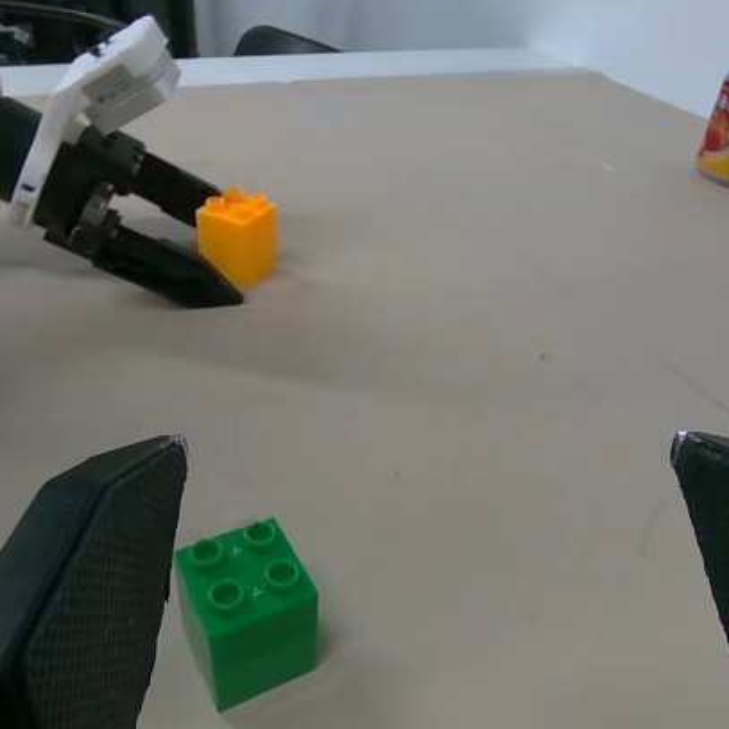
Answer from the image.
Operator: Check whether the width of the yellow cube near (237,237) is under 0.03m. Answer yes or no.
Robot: No
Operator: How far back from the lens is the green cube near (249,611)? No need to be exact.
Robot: 0.18m
